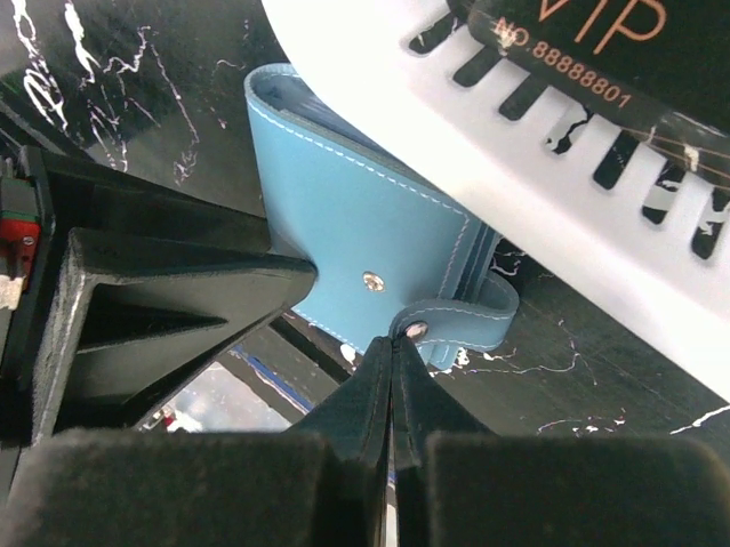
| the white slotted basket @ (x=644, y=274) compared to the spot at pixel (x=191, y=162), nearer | The white slotted basket @ (x=644, y=274). |
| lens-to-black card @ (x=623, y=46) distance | 2.8 in. |
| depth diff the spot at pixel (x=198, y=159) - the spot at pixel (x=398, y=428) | 5.0 in. |
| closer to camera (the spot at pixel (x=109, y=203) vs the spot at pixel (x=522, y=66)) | The spot at pixel (x=522, y=66). |
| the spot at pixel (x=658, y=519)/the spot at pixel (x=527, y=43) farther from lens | The spot at pixel (x=527, y=43). |
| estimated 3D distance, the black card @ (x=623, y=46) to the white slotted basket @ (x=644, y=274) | 1.4 in. |
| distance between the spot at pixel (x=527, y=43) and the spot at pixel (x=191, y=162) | 6.6 in. |
